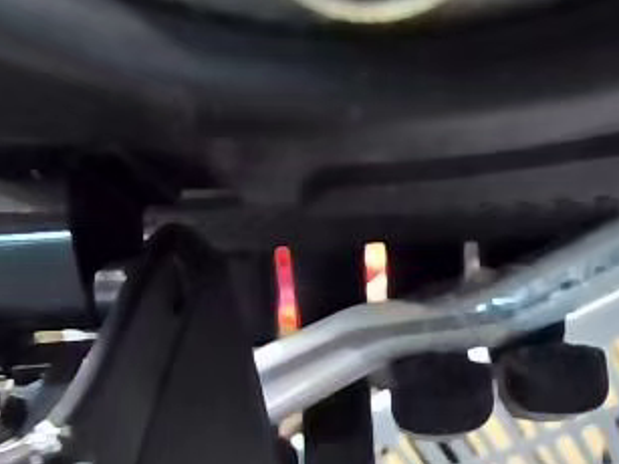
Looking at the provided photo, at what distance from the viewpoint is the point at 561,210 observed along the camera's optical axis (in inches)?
3.50

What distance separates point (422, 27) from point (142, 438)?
0.044m

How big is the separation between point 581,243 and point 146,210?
6.5cm

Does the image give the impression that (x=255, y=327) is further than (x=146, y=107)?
Yes

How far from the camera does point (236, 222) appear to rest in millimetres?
78

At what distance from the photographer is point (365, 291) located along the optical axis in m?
0.113

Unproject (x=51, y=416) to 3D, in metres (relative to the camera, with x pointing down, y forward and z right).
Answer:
(0.015, 0.049, -0.021)

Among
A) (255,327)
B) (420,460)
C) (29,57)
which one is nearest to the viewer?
(29,57)

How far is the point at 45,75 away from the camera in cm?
5.2

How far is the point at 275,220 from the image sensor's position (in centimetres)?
7.8

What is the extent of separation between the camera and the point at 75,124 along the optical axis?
56 millimetres

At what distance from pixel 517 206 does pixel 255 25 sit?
49mm

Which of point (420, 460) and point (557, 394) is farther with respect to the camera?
point (420, 460)

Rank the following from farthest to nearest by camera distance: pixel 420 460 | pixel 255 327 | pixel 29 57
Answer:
1. pixel 420 460
2. pixel 255 327
3. pixel 29 57

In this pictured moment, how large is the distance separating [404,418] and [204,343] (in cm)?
5.8

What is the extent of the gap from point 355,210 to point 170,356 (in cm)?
2.5

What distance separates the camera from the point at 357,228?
8.2cm

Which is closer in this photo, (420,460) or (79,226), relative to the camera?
(79,226)

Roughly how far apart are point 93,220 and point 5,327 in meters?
0.014

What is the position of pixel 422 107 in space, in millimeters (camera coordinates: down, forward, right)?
(-11, 54, 10)

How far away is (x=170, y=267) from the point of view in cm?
6.3

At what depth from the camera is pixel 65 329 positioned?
0.061 meters

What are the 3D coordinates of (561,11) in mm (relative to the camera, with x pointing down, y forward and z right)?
(-18, 53, 21)
